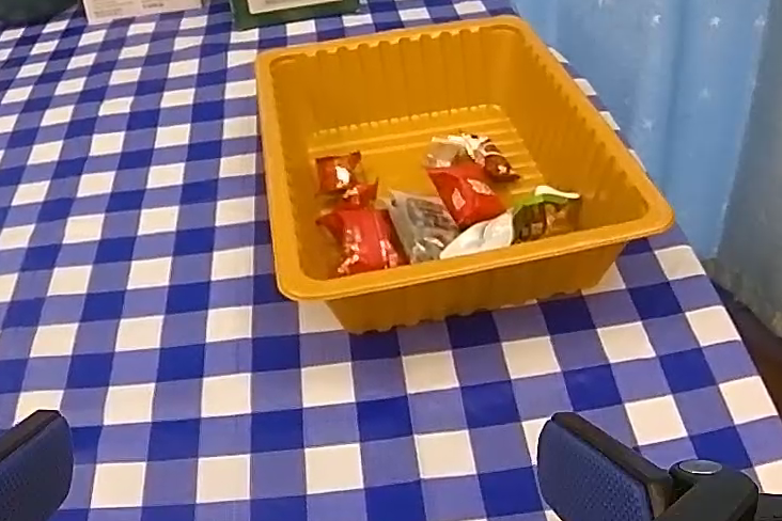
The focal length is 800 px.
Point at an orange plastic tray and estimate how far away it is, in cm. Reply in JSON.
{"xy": [392, 59], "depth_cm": 60.4}
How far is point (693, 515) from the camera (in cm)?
7.6
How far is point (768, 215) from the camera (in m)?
1.189
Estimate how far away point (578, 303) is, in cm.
45.0
